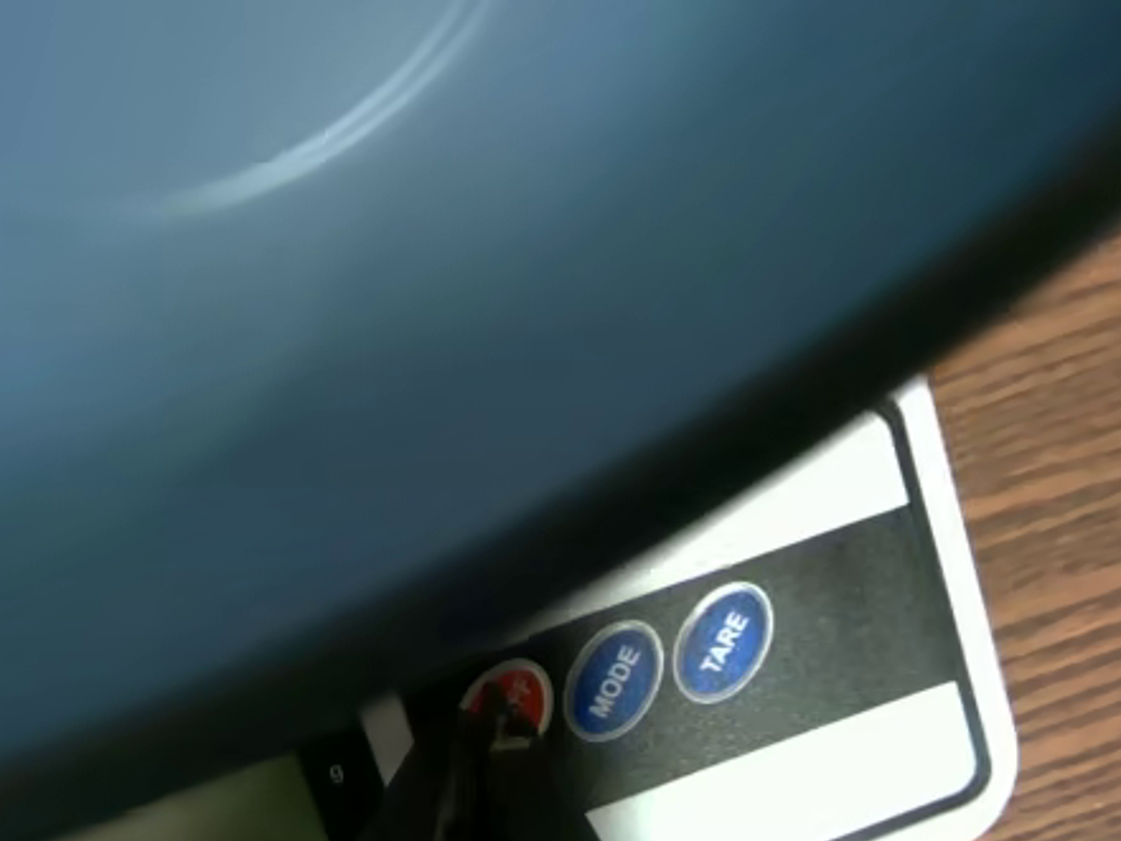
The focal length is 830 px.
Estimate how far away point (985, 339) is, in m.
0.12
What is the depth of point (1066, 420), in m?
0.12
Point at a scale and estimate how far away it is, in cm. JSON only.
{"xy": [761, 694], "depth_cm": 10.3}
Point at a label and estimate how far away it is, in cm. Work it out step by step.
Location: (723, 644)
Edge pixels: (687, 697), (759, 589)
Size in the image = sqrt((759 - 687)^2 + (697 - 589)^2) = 130 px
Actual size: about 1.6 cm
Depth = focal length * actual size / size in the image = 830 * 1.6 / 130 = 10.2 cm
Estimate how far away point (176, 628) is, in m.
0.10
